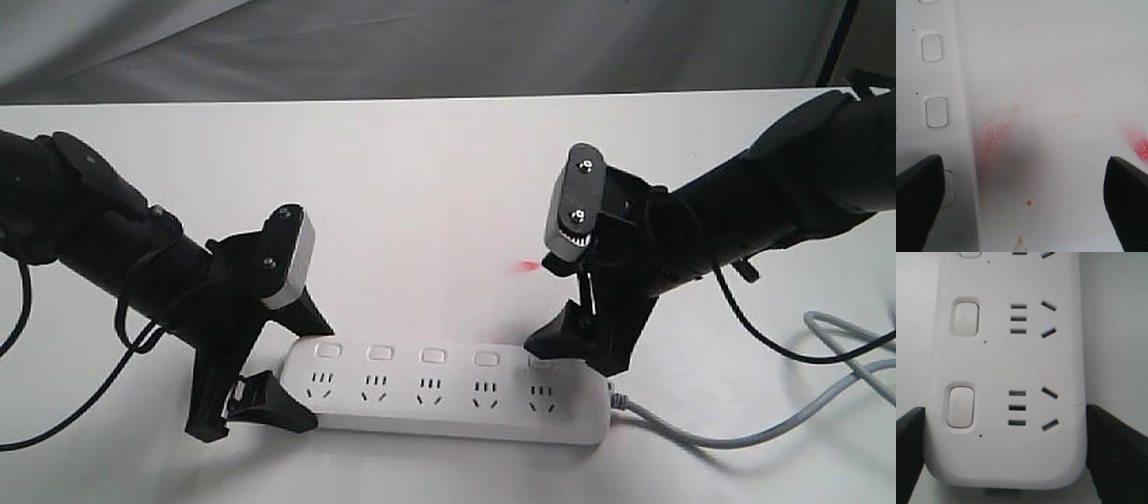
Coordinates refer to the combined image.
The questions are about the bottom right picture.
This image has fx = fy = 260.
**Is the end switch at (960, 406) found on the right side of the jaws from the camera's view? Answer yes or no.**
no

